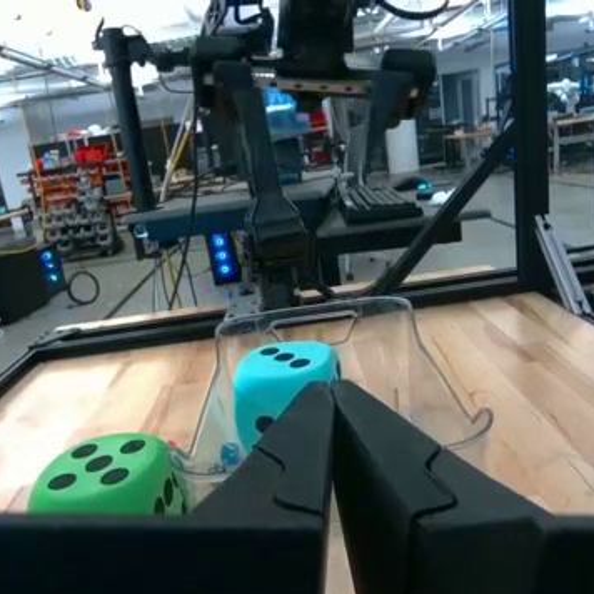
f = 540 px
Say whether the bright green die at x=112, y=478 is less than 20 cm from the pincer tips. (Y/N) N.
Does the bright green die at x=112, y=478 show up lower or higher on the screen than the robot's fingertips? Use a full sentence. In the 2D image, the bright green die at x=112, y=478 appears lower than the robot's fingertips.
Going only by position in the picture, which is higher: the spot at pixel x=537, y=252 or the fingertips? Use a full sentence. In the picture, the spot at pixel x=537, y=252 appears higher than the fingertips.
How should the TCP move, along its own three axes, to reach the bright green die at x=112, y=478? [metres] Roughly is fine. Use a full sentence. It's 0.11 m to the left, 0.15 m down and 0.17 m forward.
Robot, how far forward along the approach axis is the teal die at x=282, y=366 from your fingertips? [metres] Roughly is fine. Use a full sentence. Along where the gripper points, the separation between its tips and the teal die at x=282, y=366 is 0.29 m.
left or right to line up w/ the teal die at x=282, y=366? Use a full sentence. From the hand's current position, the teal die at x=282, y=366 is to the left.
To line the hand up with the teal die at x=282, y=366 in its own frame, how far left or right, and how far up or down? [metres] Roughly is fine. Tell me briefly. Go 0.01 m to the left and 0.14 m down.
